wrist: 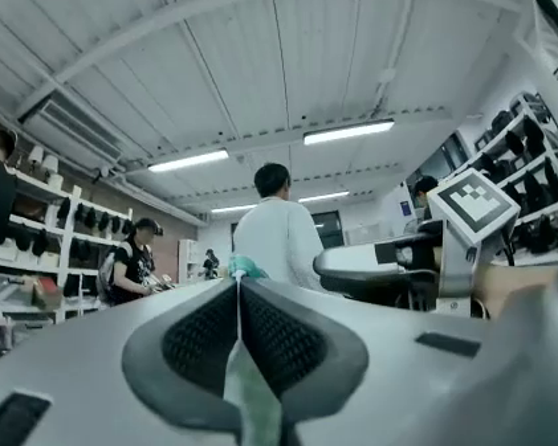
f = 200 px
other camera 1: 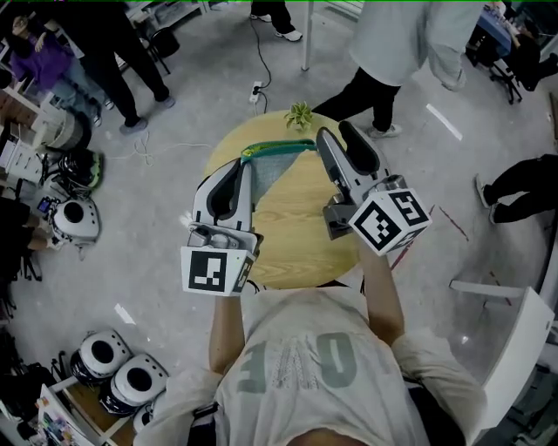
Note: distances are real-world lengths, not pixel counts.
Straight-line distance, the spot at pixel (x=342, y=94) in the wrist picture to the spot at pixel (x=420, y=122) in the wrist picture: 149 cm.
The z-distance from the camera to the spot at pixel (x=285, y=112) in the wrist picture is 238 cm.
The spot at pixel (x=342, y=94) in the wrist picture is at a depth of 220 cm.
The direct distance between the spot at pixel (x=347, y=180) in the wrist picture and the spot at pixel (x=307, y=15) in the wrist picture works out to 390 cm.
